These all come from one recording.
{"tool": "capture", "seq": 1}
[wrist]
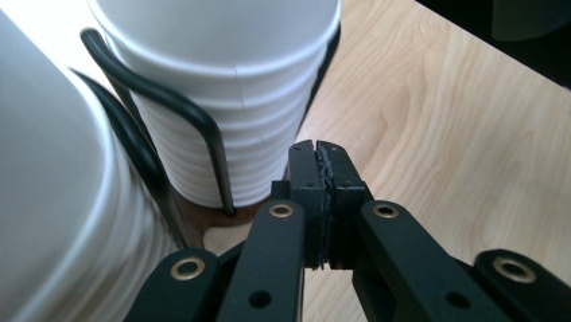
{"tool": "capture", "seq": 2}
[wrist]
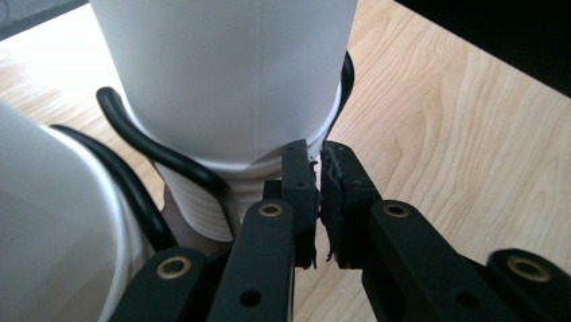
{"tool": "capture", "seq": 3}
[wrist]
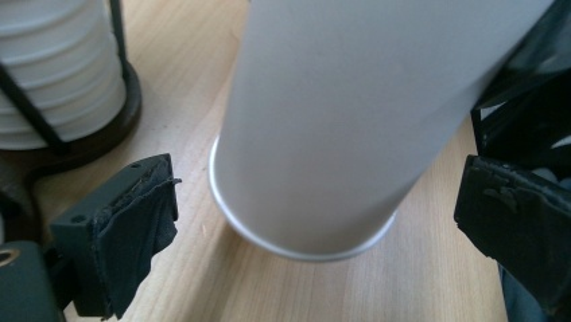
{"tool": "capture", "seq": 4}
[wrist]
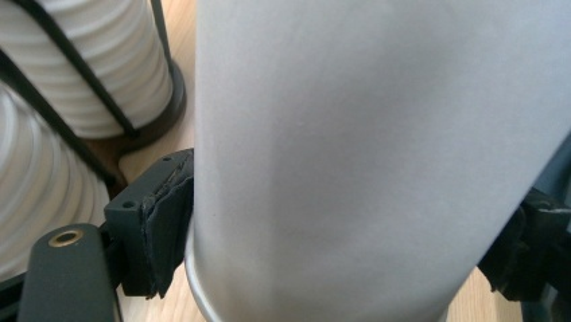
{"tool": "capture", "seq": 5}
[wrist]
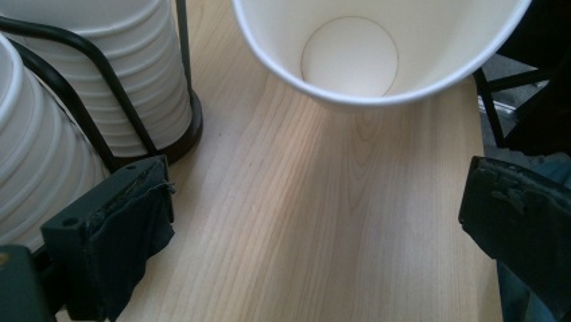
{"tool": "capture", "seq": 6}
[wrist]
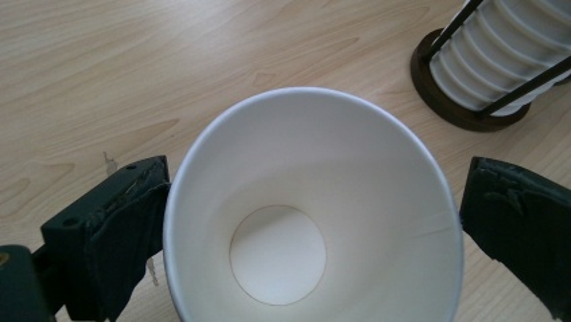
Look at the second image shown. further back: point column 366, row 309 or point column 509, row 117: point column 509, row 117
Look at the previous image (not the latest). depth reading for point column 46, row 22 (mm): 130
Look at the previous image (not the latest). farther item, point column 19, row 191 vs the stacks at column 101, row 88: stacks at column 101, row 88
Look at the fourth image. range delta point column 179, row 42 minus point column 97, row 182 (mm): 94
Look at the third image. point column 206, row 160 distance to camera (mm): 193
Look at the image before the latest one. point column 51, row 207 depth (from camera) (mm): 124
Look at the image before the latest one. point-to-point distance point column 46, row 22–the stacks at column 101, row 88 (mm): 40
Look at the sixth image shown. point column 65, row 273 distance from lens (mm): 58
